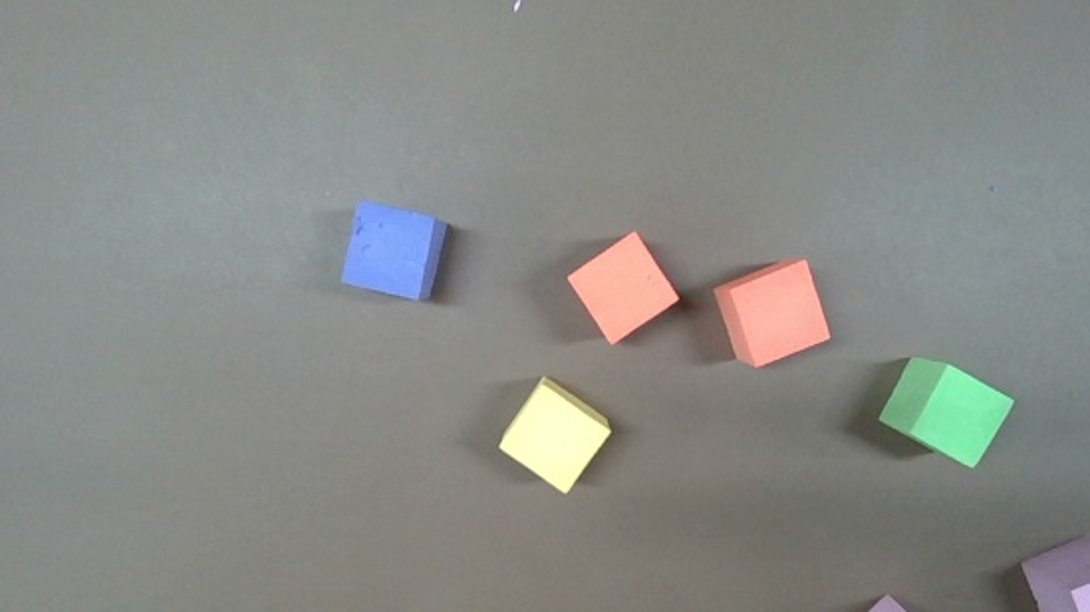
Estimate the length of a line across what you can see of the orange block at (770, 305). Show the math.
Real size ≈ 6.6 cm
Edges: (758, 270), (787, 354)
Size in the image = √((787 − 758)² + (354 − 270)²) = 89 px
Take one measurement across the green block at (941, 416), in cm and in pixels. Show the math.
Real size ≈ 6.0 cm
Edges: (926, 446), (965, 374)
Size in the image = √((965 − 926)² + (446 − 374)²) = 82 px
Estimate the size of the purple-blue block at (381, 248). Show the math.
Real size ≈ 6.5 cm
Edges: (350, 241), (437, 261)
Size in the image = √((437 − 350)² + (261 − 241)²) = 89 px
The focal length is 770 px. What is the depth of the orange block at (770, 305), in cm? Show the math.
Distance = focal length × real size ÷ size in the image = 770 × 6.6 ÷ 89 = 57.1 cm
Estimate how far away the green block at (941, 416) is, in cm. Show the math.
Distance = focal length × real size ÷ size in the image = 770 × 6.0 ÷ 82 = 56.3 cm
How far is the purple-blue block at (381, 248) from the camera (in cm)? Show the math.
Distance = focal length × real size ÷ size in the image = 770 × 6.5 ÷ 89 = 56.2 cm
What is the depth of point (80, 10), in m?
0.60
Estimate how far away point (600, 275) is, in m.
0.56
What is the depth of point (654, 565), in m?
0.66
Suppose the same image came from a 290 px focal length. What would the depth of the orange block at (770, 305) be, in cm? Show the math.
Distance = focal length × real size ÷ size in the image = 290 × 6.6 ÷ 89 = 21.5 cm
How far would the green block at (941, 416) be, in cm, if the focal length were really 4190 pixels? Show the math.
Distance = focal length × real size ÷ size in the image = 4190 × 6.0 ÷ 82 = 306.6 cm
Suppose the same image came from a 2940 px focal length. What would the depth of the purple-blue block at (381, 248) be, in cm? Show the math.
Distance = focal length × real size ÷ size in the image = 2940 × 6.5 ÷ 89 = 214.7 cm
